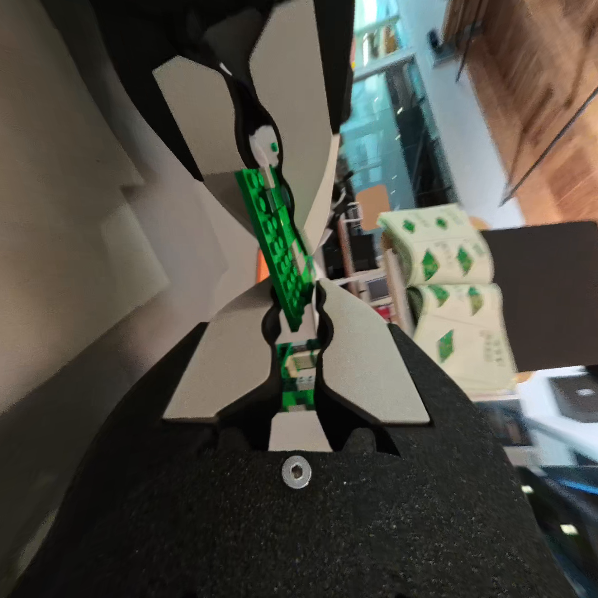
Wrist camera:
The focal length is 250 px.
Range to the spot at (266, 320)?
3.8 in

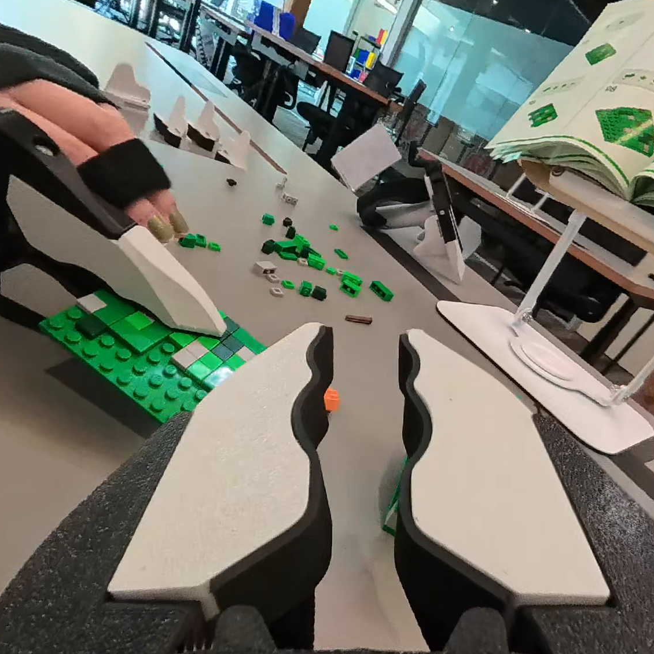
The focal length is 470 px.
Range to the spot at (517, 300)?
138.8 in

